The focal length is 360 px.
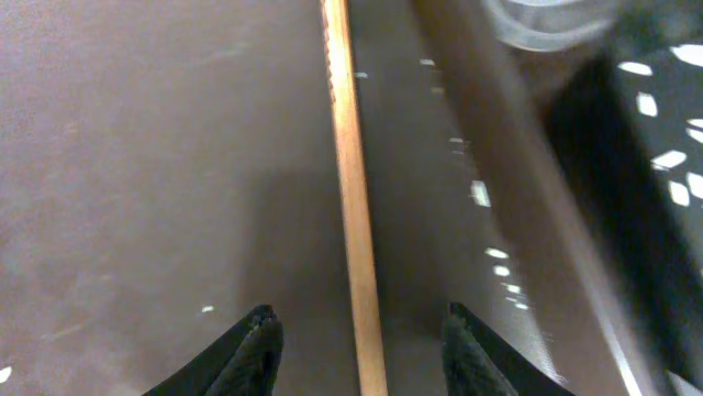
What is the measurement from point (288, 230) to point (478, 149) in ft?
0.192

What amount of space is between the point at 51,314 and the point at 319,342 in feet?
0.274

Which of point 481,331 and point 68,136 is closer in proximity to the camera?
point 481,331

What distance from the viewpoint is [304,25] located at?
0.110 meters

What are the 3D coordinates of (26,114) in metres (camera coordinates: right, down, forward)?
(-0.106, -0.027, 0.115)

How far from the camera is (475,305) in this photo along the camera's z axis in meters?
0.097

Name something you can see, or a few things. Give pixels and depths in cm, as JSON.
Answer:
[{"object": "wooden chopstick", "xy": [349, 165], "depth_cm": 10.3}]

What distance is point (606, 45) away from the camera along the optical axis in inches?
3.98

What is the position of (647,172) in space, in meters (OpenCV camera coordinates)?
(0.081, -0.008, 0.098)

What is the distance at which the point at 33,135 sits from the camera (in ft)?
0.374

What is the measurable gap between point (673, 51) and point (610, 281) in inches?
2.66

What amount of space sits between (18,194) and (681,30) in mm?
205

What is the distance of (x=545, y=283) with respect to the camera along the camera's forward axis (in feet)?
0.299

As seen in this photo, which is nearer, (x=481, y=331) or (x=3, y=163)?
(x=481, y=331)

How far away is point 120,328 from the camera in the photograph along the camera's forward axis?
0.348ft

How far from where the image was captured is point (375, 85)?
106mm

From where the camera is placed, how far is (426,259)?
10.0 cm
